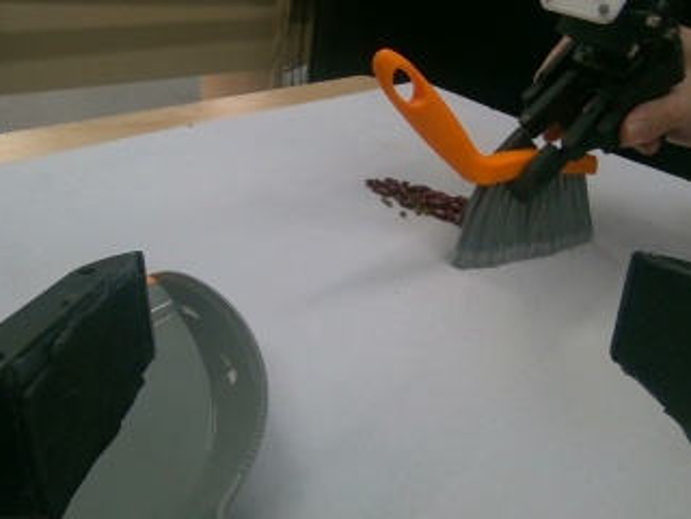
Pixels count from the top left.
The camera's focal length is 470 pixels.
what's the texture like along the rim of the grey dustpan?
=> the rim has a row of fine little ridges along its outer edge.
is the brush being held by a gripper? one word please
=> yes
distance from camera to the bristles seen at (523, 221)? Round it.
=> 14 inches
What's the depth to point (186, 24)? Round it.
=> 59 inches
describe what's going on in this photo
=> a black gripper is holding a small brush over a white tabletop, next to a pile of small dark red bits. a grey dustpan sits at the lower left, partly hidden by a dark gripper finger. part of a person's hand shows at the upper right.
